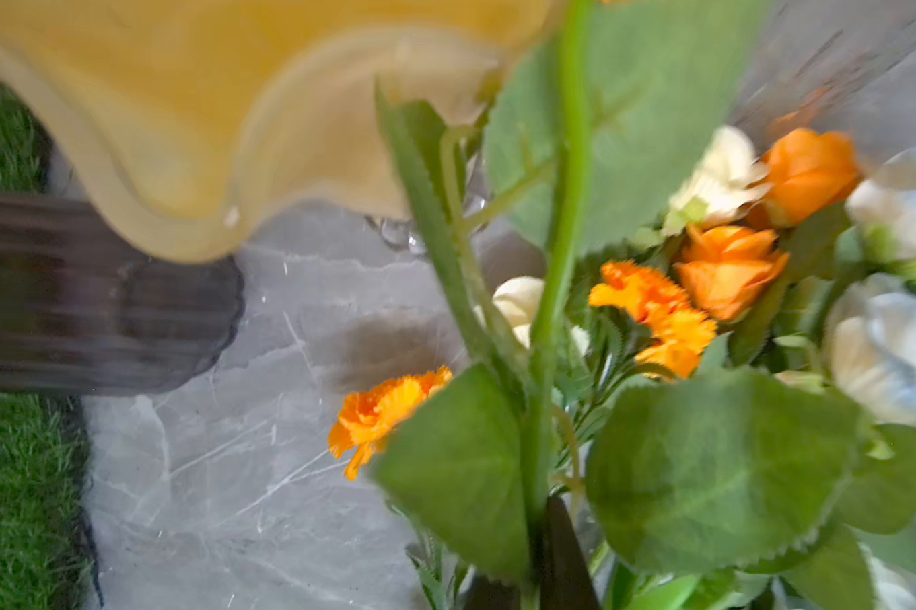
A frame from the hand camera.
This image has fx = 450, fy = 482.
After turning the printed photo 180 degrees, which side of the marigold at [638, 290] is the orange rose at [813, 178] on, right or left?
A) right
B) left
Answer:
B) left
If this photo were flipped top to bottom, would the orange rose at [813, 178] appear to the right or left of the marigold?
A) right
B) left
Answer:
A) right
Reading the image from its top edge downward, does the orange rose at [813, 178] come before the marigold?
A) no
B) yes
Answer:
B) yes
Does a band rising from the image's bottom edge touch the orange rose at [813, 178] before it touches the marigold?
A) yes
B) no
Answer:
B) no
